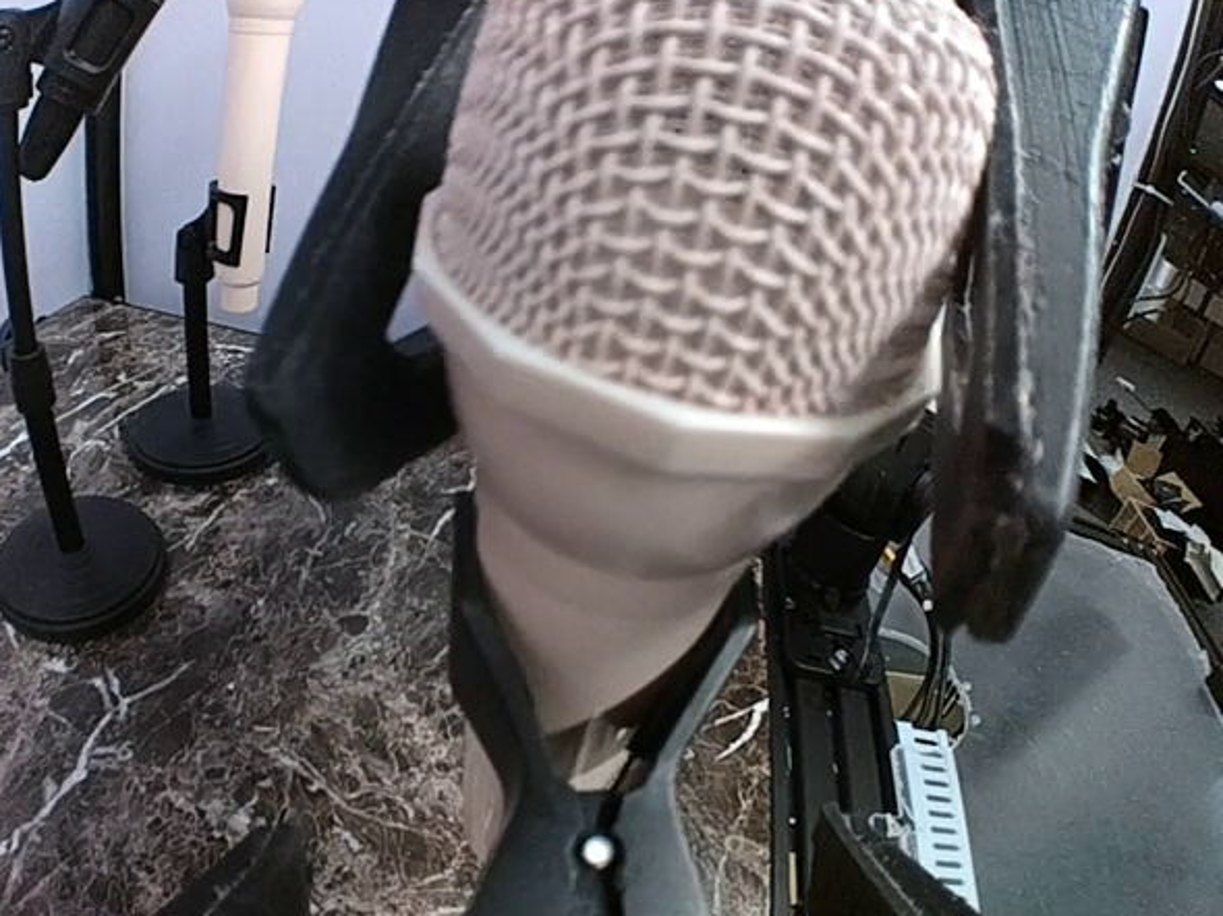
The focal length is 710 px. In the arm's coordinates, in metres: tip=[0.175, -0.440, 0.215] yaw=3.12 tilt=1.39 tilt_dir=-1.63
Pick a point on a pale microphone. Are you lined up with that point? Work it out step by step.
Pale microphone: pixel (695, 216)
Going straight down, the gripper lands at: (559, 864)
Error right in the image ≈ -0.009 m (as if seen from straight overhead; perspective puts the point's pixel right of the landing spot)
Error up in the image ≈ -0.002 m
Image right, in the arm's axes = (cos(yaw), sin(yaw)) = (cos(3.12), sin(3.12)) = (-1.000, 0.022)
Image up, in the arm's axes = (-sin(yaw), cos(yaw)) = (-0.022, -1.000)
Move = error right × image right + error up × image up = -0.009 × (-1.000, 0.022) + (-0.002) × (-0.022, -1.000) = (0.009, 0.002) m
New position = tip + move = (0.175, -0.440) + (0.009, 0.002) = (0.184, -0.438) m
Length of the move = √(0.009² + 0.002²) = 0.009 m
Lined up (within 0.02 m)? 0.009 < 0.02, so yes
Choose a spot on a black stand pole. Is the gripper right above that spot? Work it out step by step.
Black stand pole: pixel (83, 566)
Going straight down, the gripper lands at: (559, 864)
Error right in the image ≈ -0.231 m
Error up in the image ≈ 0.209 m
Image right, in the arm's axes = (cos(yaw), sin(yaw)) = (cos(3.12), sin(3.12)) = (-1.000, 0.022)
Image up, in the arm's axes = (-sin(yaw), cos(yaw)) = (-0.022, -1.000)
Move = error right × image right + error up × image up = -0.231 × (-1.000, 0.022) + 0.209 × (-0.022, -1.000) = (0.226, -0.214) m
New position = tip + move = (0.175, -0.440) + (0.226, -0.214) = (0.401, -0.654) m
Length of the move = √(0.226² + (-0.214)²) = 0.311 m
Lined up (within 0.02 m)? 0.311 ≥ 0.02, so no
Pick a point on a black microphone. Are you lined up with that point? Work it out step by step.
Black microphone: pixel (100, 19)
Going straight down, the gripper lands at: (559, 864)
Error right in the image ≈ -0.194 m
Error up in the image ≈ 0.220 m
Image right, in the arm's axes = (cos(yaw), sin(yaw)) = (cos(3.12), sin(3.12)) = (-1.000, 0.022)
Image up, in the arm's axes = (-sin(yaw), cos(yaw)) = (-0.022, -1.000)
Move = error right × image right + error up × image up = -0.194 × (-1.000, 0.022) + 0.220 × (-0.022, -1.000) = (0.189, -0.224) m
New position = tip + move = (0.175, -0.440) + (0.189, -0.224) = (0.364, -0.664) m
Length of the move = √(0.189² + (-0.224)²) = 0.293 m
Lined up (within 0.02 m)? 0.293 ≥ 0.02, so no
